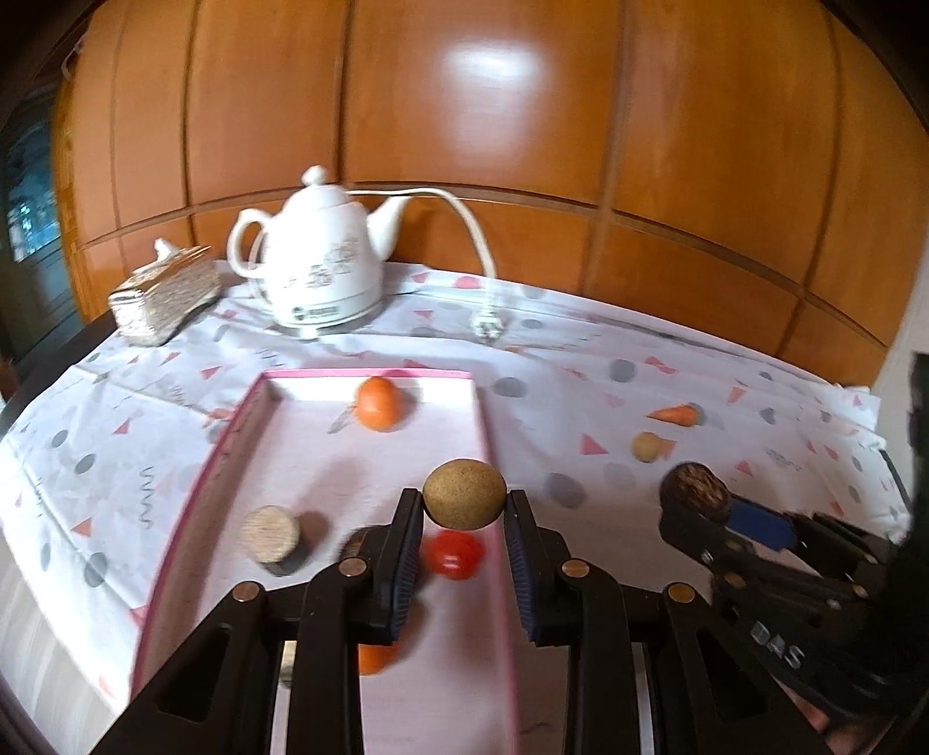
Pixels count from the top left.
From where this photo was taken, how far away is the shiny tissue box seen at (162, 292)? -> approximately 353 mm
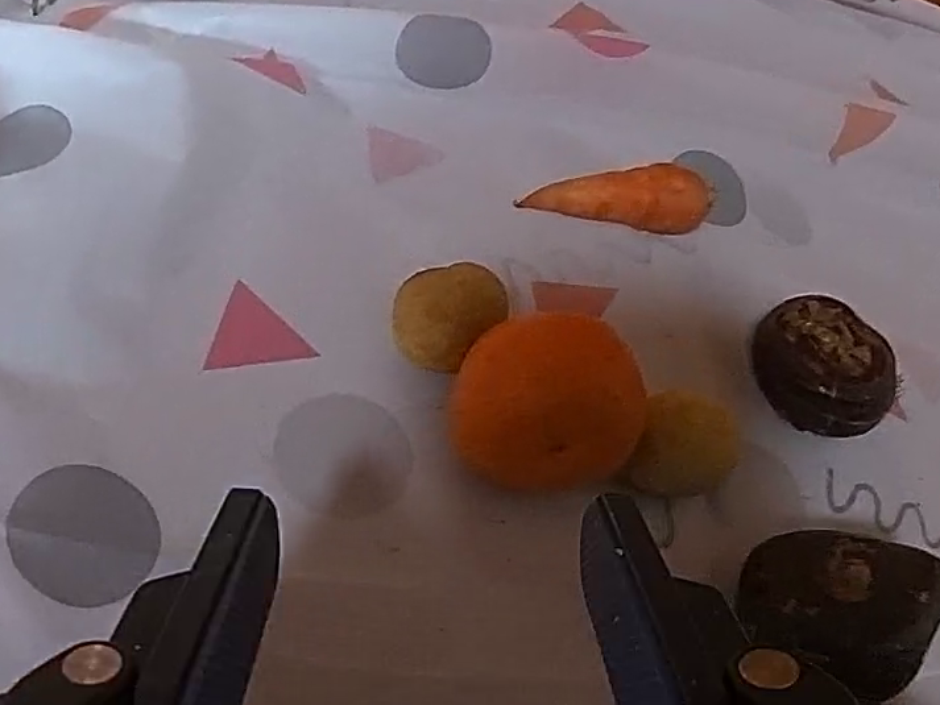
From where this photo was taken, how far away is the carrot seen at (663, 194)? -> approximately 233 mm
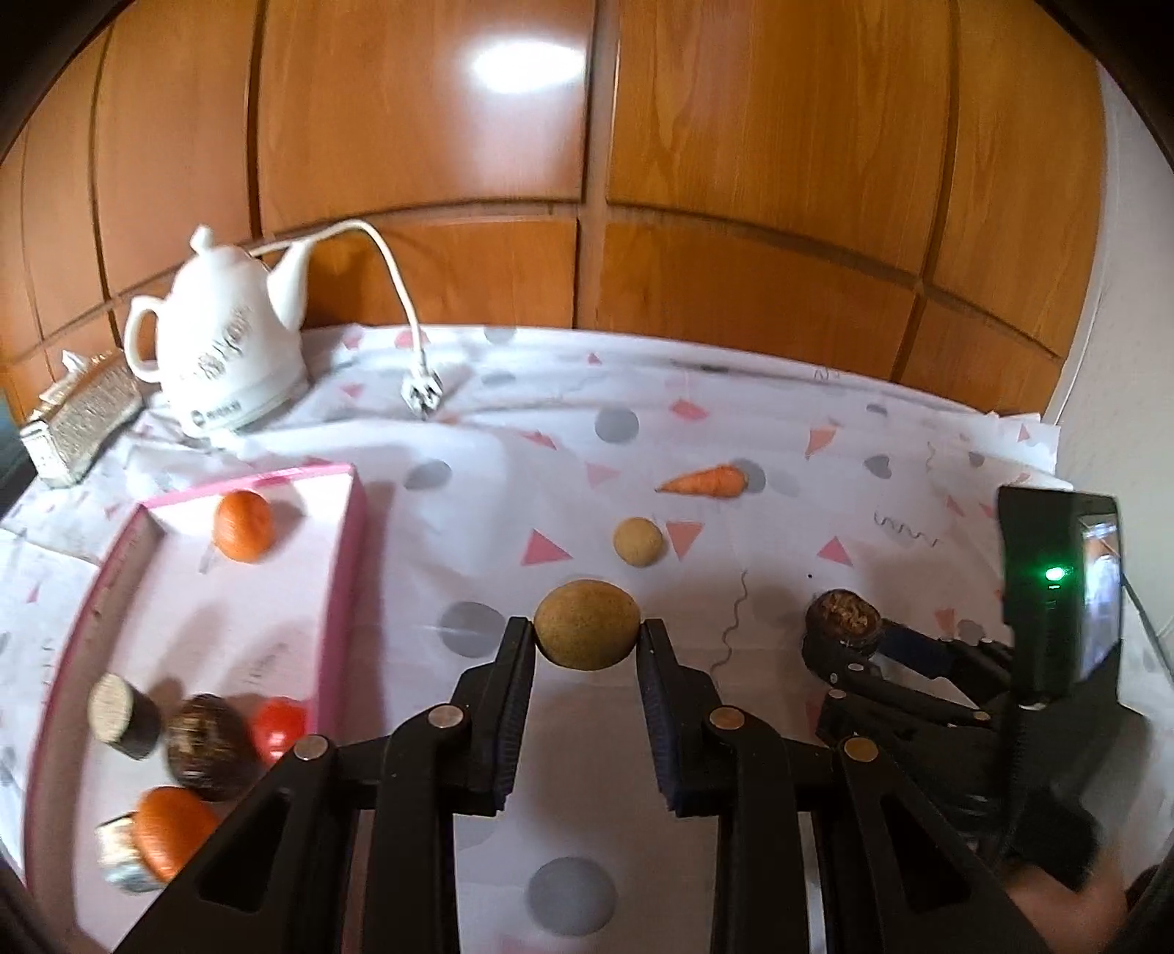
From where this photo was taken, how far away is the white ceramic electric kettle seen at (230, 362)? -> approximately 272 mm
